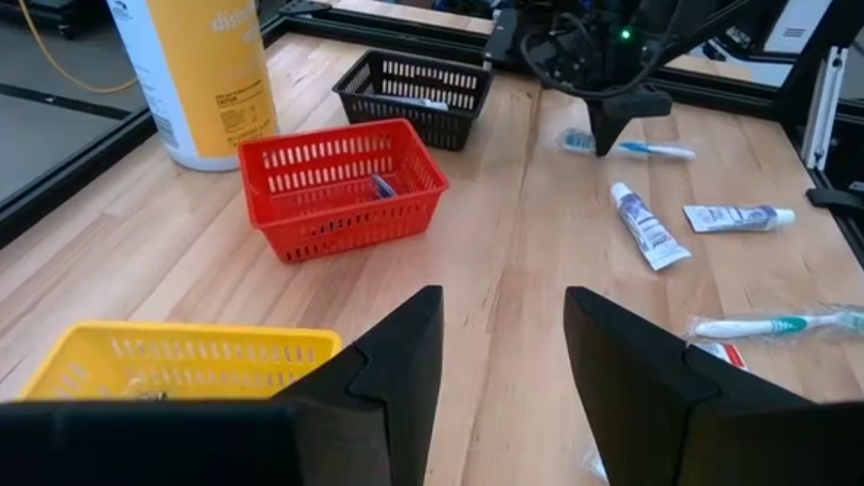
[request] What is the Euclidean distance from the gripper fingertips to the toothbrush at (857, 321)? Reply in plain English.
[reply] The Euclidean distance from the gripper fingertips to the toothbrush at (857, 321) is 0.417 meters.
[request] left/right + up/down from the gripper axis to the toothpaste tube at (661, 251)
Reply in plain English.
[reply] In the gripper's frame, pointing the fingers straight at the toothpaste tube at (661, 251) calls for a shift of 0.164 meters right and 0.106 meters down.
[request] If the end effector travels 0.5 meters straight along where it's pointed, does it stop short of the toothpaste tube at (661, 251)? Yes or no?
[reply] No
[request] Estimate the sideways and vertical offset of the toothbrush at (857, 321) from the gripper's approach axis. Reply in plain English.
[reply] The in-plane displacement from the gripper axis to the toothbrush at (857, 321) amounts to 0.310 meters right and 0.146 meters down.
